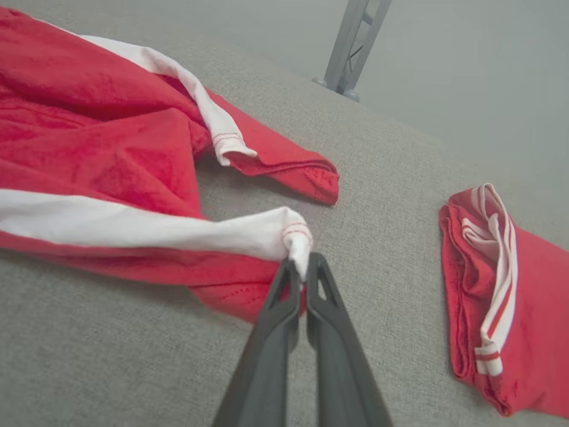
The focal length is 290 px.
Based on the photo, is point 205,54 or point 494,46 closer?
point 205,54

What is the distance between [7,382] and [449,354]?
242 millimetres

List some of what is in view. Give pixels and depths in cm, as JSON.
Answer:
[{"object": "garment", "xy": [67, 159], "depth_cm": 17.6}]

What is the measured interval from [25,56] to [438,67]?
0.614 m

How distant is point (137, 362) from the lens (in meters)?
0.144

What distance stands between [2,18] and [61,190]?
18.8cm

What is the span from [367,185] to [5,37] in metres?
0.292

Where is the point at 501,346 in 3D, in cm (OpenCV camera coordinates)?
(13.1, 8.0, 16.2)

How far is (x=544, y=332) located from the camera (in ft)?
0.574

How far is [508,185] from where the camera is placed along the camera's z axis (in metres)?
0.346

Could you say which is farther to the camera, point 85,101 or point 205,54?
point 205,54

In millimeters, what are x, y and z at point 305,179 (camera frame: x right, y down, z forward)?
(15, -24, 211)

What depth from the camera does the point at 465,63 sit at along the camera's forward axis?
0.539m

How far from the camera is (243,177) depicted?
22.7 centimetres

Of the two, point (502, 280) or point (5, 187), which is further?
point (502, 280)

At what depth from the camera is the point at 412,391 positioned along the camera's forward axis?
6.22 inches

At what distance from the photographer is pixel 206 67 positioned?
322 millimetres

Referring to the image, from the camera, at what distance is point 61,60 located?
21.6 centimetres
